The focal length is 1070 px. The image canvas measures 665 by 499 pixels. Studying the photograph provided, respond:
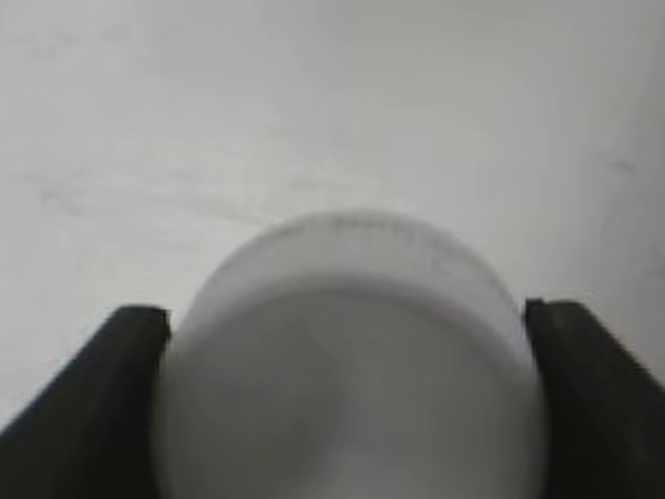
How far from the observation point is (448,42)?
0.664 ft

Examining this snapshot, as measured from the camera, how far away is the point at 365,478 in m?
0.100

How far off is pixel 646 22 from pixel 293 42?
0.067m

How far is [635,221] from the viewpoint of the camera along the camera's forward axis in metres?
0.209

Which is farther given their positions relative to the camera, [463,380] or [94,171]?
[94,171]

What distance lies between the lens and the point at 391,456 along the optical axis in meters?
0.099

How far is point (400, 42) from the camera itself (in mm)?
203

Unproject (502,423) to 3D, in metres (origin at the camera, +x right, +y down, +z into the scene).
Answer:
(0.015, 0.016, 0.098)

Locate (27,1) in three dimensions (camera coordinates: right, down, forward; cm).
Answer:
(-5.9, -4.8, 20.7)

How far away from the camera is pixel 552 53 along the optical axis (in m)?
0.201

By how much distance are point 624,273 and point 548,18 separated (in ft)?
0.174

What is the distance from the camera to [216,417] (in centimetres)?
9.9

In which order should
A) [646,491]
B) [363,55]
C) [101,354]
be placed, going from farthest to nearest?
[363,55] → [101,354] → [646,491]

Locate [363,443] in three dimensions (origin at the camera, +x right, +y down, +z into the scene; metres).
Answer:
(0.003, 0.017, 0.099)

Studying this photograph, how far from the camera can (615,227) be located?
0.210 meters

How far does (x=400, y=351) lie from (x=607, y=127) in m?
0.123

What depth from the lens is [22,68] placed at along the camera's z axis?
21.0 centimetres

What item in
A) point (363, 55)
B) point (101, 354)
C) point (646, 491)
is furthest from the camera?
point (363, 55)

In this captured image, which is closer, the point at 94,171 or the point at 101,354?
the point at 101,354

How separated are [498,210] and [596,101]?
1.12 inches

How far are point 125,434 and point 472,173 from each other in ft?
0.406

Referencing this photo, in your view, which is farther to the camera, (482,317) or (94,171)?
(94,171)
